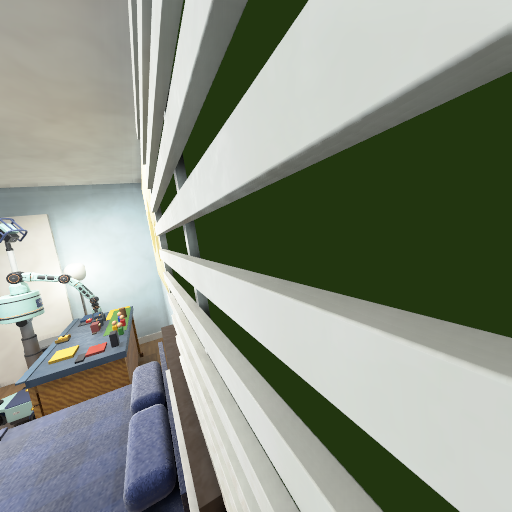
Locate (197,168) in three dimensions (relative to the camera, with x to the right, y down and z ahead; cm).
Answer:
(-7.4, -11.1, 29.1)

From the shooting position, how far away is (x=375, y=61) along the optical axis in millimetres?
75

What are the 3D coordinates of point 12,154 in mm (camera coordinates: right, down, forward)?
(-2313, -964, 2180)

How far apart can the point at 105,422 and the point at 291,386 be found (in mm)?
1926

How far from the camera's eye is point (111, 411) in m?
1.652

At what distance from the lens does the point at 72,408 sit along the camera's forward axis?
68.58 inches

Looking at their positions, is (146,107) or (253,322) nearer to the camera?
(253,322)

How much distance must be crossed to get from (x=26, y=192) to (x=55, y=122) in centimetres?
221.9

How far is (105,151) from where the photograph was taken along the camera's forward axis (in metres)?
2.404

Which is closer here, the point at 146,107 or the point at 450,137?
the point at 450,137

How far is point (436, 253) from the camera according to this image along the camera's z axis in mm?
114

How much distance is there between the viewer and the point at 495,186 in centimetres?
9.1

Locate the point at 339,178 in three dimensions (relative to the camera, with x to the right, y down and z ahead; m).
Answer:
(0.058, -0.053, 0.158)

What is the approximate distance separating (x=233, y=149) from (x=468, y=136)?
0.144m

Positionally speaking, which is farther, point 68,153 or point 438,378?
point 68,153

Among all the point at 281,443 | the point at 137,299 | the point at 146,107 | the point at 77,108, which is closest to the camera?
the point at 281,443

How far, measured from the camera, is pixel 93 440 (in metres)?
1.421

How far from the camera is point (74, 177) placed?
3091mm

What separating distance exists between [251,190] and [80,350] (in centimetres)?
268.9

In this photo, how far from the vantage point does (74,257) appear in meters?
3.480

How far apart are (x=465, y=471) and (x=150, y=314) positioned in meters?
4.451

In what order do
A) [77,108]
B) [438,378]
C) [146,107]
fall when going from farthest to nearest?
[77,108], [146,107], [438,378]

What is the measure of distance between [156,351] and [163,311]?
719 millimetres
